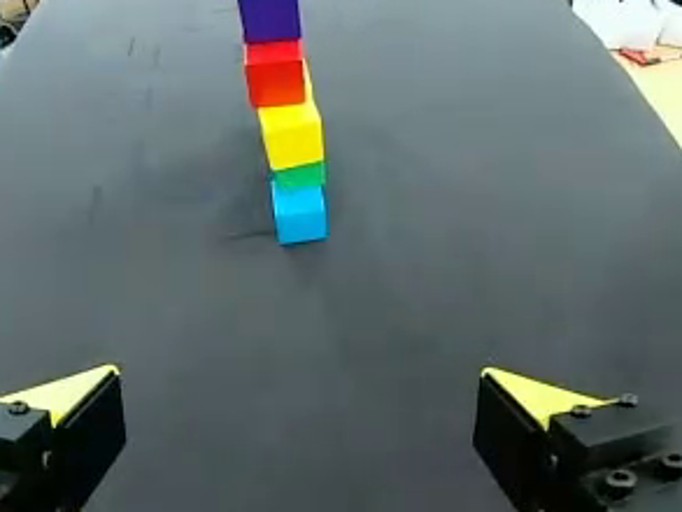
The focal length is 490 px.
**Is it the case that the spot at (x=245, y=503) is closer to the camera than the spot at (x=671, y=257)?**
Yes.

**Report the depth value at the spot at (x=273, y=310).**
11.4 inches.

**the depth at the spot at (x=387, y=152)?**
14.1 inches.

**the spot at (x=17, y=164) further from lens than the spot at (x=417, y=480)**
Yes.

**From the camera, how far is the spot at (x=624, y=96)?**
15.5 inches.

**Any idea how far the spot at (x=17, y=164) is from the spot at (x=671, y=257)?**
21.1 inches.

